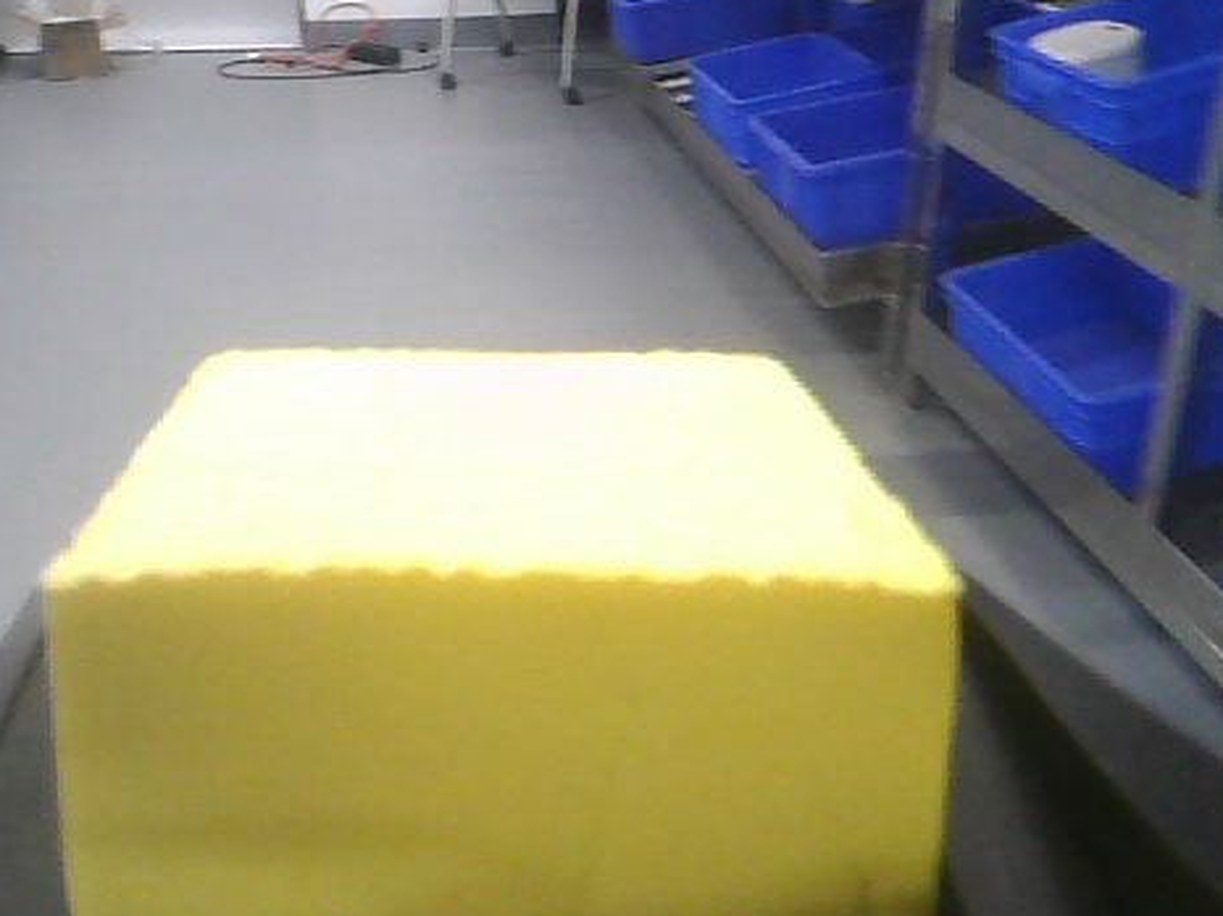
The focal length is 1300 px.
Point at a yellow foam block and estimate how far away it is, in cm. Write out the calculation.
Location: (474, 667)
Edges: (53, 665), (953, 665)
Span in the image = 953 - 53 = 900 px
Physical span ~ 5.2 cm
Distance = focal length * physical span / span in the image = 1300 * 5.2 / 900 = 7.5 cm
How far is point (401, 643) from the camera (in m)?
0.07
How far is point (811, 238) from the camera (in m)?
2.26
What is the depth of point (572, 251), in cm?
277.8
